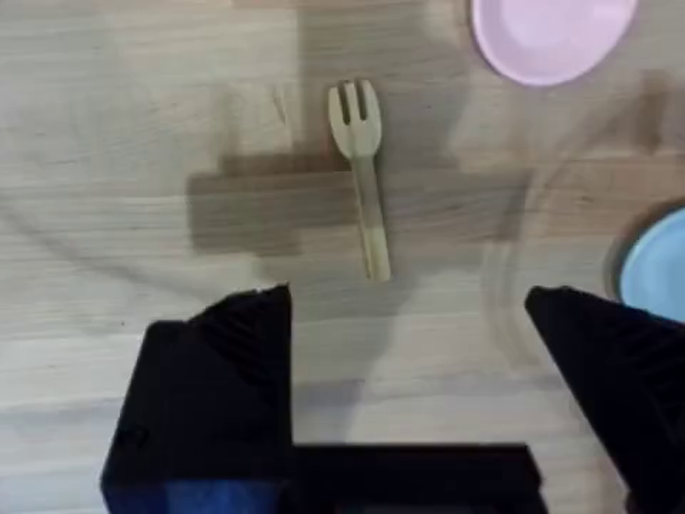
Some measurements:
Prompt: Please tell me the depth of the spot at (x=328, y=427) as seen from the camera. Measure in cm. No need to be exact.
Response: 35 cm

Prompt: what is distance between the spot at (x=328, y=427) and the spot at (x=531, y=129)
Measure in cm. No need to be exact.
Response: 22 cm

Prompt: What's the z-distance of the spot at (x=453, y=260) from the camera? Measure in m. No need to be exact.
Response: 0.31 m

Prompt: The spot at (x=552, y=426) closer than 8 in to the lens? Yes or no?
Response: no

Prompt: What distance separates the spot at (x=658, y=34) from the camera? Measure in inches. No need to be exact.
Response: 11 in

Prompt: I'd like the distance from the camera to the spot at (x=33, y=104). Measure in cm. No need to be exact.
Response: 24 cm

